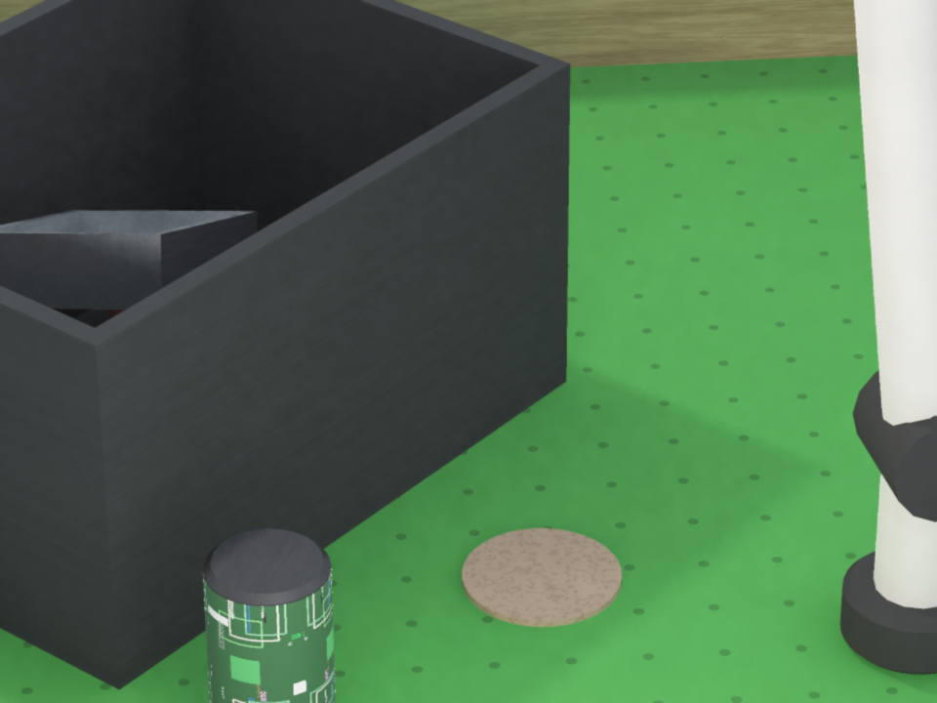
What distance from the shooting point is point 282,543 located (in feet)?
6.123

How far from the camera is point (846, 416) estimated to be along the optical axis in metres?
2.191

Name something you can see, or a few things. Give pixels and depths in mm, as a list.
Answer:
- tray [112, 257]: 2038 mm

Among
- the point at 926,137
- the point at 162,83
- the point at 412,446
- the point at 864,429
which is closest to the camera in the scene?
the point at 926,137

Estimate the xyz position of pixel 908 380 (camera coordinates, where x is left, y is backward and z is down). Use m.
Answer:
(-0.230, -1.887, 0.015)

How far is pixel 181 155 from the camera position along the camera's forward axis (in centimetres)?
231.8

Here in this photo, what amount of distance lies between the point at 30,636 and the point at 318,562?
22.4 centimetres

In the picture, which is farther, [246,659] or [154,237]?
[154,237]

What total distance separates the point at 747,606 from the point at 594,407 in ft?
0.727

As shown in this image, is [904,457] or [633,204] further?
[633,204]

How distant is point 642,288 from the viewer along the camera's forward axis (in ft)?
7.613

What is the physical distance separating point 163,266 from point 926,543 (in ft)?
1.493

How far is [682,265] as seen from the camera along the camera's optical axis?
2345 millimetres

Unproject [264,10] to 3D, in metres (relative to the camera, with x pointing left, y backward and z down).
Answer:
(0.127, -2.240, -0.212)

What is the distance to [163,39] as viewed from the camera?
226.5cm

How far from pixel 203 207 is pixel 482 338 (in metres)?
0.298

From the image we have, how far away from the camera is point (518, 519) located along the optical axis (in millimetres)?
2098

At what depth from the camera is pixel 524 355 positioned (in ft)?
7.143
